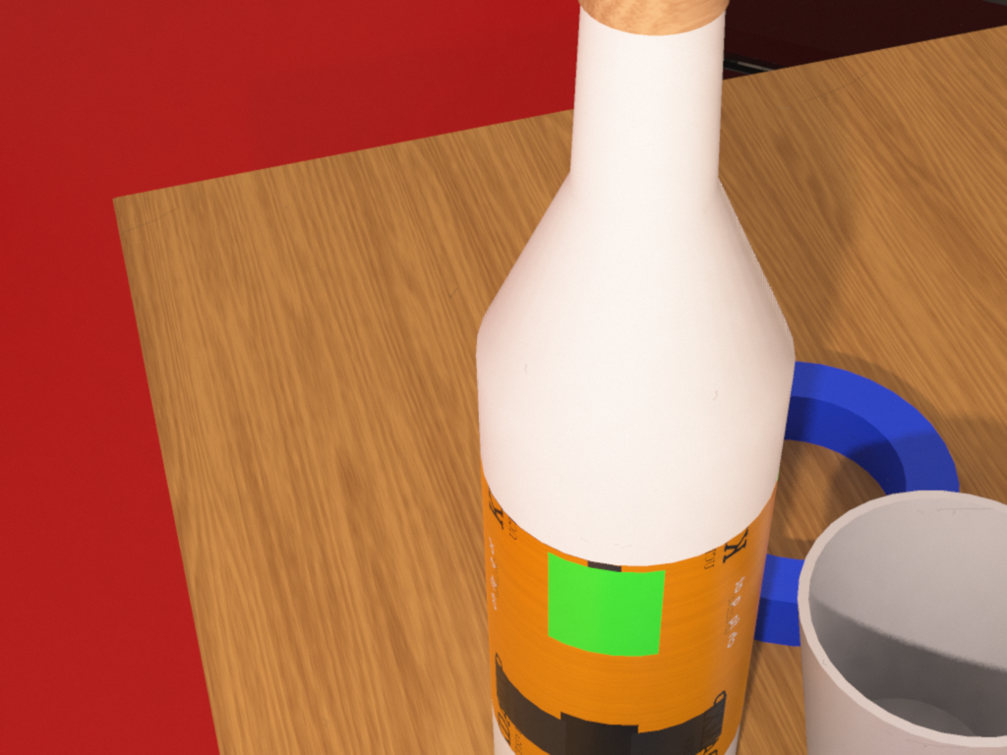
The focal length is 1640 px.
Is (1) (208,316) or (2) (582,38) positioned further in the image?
(1) (208,316)

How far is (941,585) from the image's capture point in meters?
0.501

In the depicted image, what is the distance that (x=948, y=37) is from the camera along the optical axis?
80.0cm

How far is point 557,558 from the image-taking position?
397 millimetres

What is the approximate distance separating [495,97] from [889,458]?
1424mm

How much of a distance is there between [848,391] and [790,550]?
0.212ft

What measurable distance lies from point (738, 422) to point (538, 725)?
131mm

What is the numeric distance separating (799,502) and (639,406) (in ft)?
0.831

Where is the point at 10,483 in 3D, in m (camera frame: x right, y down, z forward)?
(-0.466, 0.100, 1.548)

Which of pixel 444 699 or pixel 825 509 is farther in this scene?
pixel 825 509

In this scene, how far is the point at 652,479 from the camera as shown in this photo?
0.368m

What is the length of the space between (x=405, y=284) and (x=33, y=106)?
1.411 m

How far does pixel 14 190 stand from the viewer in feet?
6.081

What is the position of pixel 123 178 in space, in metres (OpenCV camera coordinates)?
(-0.433, -0.227, 1.864)

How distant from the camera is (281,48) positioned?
2.037 m

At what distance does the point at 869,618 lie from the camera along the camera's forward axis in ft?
1.668

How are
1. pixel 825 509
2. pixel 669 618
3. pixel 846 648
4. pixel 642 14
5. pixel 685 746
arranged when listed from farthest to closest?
pixel 825 509 → pixel 846 648 → pixel 685 746 → pixel 669 618 → pixel 642 14

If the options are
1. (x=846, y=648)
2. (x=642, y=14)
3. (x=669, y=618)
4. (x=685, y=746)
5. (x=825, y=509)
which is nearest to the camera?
(x=642, y=14)

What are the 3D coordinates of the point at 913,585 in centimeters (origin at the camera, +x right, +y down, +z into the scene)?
(12.6, 6.4, 50.3)

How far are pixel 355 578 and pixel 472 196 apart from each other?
0.213 m

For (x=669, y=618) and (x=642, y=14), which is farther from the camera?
(x=669, y=618)

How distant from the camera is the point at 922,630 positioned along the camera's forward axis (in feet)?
1.687

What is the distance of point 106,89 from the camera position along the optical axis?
198.4 cm
